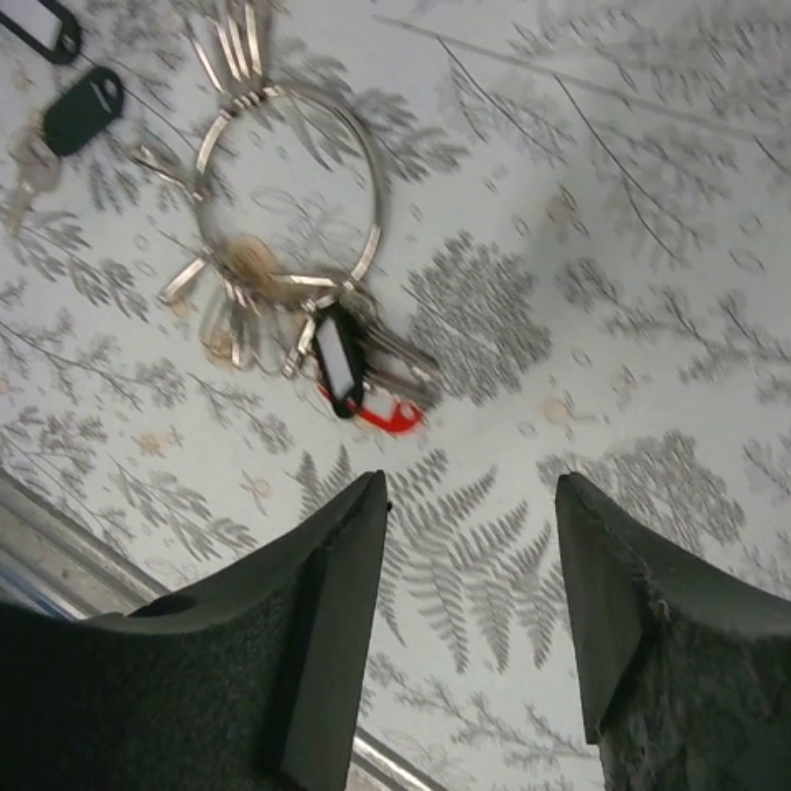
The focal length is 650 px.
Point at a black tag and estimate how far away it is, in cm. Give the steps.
Pixel: (340, 336)
Opposite edges: (332, 305), (348, 418)
Span in the image = √((348 − 332)² + (418 − 305)²) = 114 px
Real span ≈ 4.4 cm
Depth = focal length × real span ÷ span in the image = 650 × 4.4 ÷ 114 = 25.1 cm
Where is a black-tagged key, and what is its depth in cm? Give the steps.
Pixel: (94, 102)
Opposite edges: (65, 91), (101, 130)
Span in the image = √((101 − 65)² + (130 − 91)²) = 53 px
Real span ≈ 2.2 cm
Depth = focal length × real span ÷ span in the image = 650 × 2.2 ÷ 53 = 27.0 cm
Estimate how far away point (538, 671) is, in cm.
27.7
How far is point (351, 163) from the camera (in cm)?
24.0
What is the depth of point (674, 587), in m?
0.08
